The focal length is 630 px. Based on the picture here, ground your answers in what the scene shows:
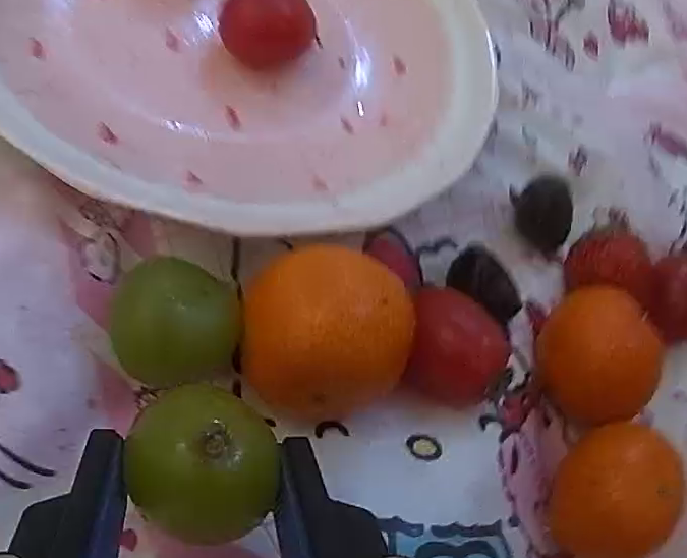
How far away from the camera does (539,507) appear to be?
16.7 cm

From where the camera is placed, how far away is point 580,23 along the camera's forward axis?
0.28 meters

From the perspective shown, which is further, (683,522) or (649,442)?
(683,522)

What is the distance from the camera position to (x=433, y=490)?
152mm

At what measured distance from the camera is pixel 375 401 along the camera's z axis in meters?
0.16

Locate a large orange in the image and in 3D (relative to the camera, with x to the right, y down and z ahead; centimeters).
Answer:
(328, 329), at (-0.3, 1.1, 14.0)

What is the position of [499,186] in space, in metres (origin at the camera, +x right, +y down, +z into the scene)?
(0.057, -0.033, 0.220)

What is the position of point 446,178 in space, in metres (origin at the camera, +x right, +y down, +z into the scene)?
(0.032, -0.030, 0.186)

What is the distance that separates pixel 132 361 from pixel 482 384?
9.1cm

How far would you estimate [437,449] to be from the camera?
16.0 centimetres

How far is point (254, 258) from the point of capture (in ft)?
0.56

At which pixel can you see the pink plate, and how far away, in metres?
[397,171], 0.193 metres

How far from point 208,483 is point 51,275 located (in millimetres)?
77

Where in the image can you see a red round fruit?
[267, 23]

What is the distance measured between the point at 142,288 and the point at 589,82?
233 mm

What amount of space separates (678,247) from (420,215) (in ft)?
0.39

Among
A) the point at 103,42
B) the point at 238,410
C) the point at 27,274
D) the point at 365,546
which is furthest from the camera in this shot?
the point at 103,42

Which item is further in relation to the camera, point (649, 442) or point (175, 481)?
point (649, 442)

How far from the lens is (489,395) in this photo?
0.17m

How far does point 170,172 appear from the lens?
0.566 feet

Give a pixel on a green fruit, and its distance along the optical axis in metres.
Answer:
(204, 463), 0.100 metres
